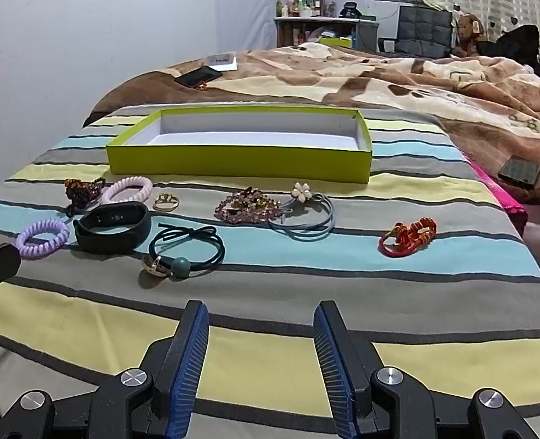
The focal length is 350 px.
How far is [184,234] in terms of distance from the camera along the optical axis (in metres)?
0.255

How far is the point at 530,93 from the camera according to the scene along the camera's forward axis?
0.954 metres

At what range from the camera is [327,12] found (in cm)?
253.6

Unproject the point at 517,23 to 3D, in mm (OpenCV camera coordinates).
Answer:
(1847, -1452, 1753)

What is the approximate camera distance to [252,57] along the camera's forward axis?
48.38 inches

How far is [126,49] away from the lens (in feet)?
5.176

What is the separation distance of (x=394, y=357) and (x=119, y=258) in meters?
0.191

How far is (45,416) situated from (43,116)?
1.715 meters

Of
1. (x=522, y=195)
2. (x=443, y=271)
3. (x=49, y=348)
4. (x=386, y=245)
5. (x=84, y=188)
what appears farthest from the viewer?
(x=522, y=195)

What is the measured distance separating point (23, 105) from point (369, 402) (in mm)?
1722

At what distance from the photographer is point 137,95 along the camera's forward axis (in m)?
0.910

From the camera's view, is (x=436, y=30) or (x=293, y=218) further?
(x=436, y=30)

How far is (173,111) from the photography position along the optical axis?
0.464 metres

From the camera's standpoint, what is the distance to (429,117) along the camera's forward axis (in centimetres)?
50.8

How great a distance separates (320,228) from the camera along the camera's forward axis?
26.2 centimetres

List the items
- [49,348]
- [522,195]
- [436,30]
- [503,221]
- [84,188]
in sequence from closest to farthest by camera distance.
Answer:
[49,348], [503,221], [84,188], [522,195], [436,30]

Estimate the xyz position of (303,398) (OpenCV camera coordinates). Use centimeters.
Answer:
(1.6, 8.2, 14.4)

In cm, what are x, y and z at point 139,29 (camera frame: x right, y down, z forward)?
(-70.7, -104.6, 159.3)

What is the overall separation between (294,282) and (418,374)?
9.4cm

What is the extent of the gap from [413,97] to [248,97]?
450 mm

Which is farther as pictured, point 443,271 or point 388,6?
point 388,6

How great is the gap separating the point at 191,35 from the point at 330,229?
2075 millimetres

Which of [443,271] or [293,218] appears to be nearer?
[443,271]
